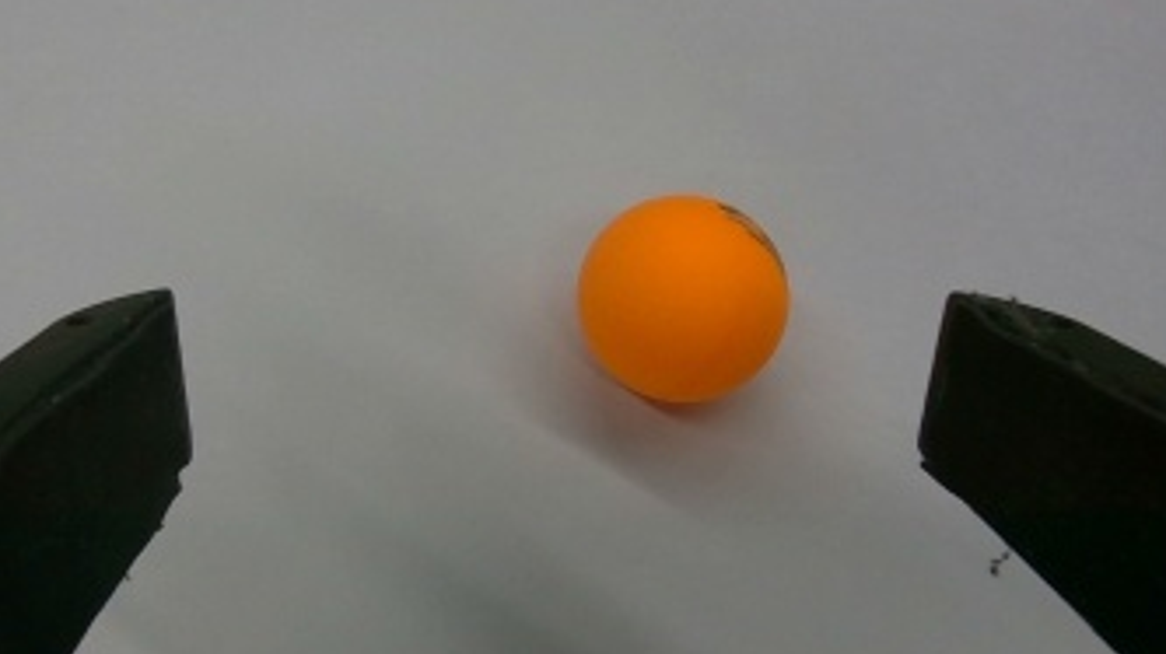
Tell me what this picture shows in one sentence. An orange ball with a dark marking rests on a plain pale grey surface between two black gripper fingers.
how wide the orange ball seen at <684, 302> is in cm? 3.9
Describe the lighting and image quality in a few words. Soft, dim lighting; slightly blurry and grainy.
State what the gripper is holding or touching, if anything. The gripper is open and isn't holding anything.
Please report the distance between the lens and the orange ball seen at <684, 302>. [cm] 13.5
